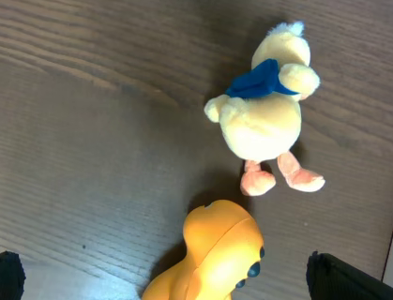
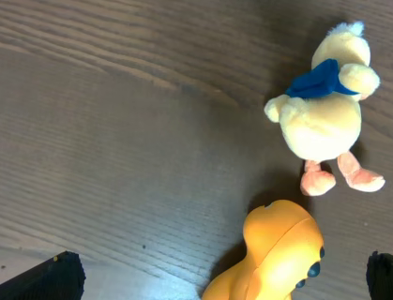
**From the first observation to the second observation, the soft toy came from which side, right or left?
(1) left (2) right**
(1)

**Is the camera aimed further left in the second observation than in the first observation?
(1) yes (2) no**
(1)

